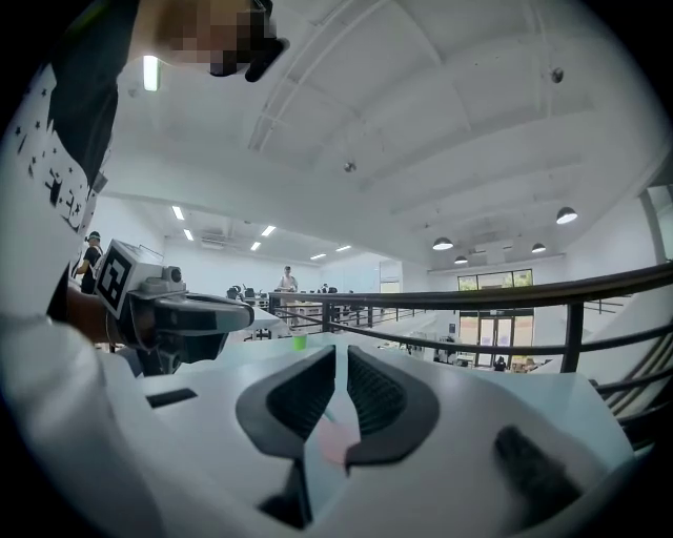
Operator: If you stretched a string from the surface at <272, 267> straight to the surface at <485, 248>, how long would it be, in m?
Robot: About 8.22 m
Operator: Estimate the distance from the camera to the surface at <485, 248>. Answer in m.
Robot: About 4.54 m
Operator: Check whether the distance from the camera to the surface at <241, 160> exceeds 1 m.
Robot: Yes
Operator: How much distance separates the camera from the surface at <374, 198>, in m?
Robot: About 4.32 m
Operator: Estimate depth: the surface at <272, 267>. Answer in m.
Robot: About 6.29 m
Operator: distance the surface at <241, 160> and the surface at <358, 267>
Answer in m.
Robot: About 4.72 m
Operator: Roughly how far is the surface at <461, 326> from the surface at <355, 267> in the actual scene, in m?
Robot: About 5.89 m
